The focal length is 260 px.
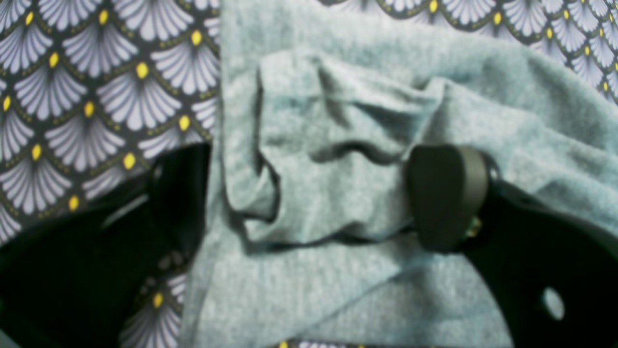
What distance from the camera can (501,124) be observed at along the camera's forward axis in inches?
4.41

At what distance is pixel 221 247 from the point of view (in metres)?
0.112

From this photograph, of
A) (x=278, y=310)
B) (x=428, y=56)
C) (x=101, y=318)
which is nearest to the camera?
(x=101, y=318)

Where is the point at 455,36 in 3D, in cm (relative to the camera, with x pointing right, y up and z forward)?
(7.0, 7.0, 13.0)

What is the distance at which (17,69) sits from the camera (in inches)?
4.21

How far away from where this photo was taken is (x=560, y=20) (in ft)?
0.483

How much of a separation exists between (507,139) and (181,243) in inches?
5.07

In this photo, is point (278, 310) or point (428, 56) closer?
point (278, 310)

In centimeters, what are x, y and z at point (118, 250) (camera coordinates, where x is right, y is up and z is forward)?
(-4.8, -1.8, 6.4)

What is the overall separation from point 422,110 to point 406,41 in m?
0.039

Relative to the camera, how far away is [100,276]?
60mm

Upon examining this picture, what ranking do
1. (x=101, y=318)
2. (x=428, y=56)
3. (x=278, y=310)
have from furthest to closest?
(x=428, y=56) → (x=278, y=310) → (x=101, y=318)

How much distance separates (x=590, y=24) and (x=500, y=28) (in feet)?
0.208

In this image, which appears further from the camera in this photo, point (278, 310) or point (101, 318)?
point (278, 310)

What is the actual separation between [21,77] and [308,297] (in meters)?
0.150

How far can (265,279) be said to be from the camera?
0.108 m

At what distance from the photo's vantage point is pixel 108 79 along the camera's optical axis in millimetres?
112

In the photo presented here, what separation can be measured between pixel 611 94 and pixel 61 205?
298 mm

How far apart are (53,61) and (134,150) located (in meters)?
0.050

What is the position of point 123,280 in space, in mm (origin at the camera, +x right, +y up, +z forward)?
(-49, -26, 66)

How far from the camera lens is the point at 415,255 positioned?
116 millimetres

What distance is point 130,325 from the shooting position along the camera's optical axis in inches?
4.41

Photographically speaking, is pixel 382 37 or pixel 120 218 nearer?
pixel 120 218
